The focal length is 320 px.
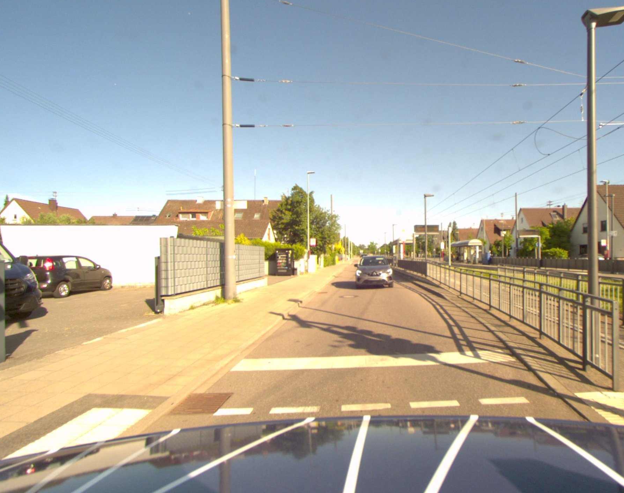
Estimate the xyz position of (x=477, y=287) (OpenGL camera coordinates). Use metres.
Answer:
(4.82, -1.17, -8.45)

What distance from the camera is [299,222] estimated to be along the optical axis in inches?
1493

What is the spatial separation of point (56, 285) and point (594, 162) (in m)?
15.4

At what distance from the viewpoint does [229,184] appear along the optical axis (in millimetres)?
10618

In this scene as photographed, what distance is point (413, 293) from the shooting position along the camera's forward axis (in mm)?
12762

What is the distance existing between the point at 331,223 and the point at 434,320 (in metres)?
30.2

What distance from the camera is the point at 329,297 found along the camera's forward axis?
42.5ft

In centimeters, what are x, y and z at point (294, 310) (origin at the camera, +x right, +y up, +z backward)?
(-44, -194, -974)

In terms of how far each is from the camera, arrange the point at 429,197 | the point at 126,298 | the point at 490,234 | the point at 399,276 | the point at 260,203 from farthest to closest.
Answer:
the point at 490,234
the point at 260,203
the point at 399,276
the point at 429,197
the point at 126,298

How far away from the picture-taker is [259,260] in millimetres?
15110

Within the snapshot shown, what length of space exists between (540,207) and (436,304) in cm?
5596

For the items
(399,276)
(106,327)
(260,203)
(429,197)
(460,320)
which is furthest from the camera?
(260,203)

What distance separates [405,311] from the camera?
8876mm

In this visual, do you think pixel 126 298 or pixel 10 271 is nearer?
pixel 10 271

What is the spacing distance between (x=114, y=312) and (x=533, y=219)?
59.1 meters

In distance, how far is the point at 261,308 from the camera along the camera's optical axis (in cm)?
1007

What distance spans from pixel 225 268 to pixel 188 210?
147ft

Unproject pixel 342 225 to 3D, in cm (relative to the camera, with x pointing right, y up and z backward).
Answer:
(418, 256, -3958)

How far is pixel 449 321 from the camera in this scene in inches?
286

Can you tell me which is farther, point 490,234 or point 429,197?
point 490,234

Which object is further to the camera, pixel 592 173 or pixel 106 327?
pixel 106 327

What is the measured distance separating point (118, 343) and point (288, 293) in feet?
25.1

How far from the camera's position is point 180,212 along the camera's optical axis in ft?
169
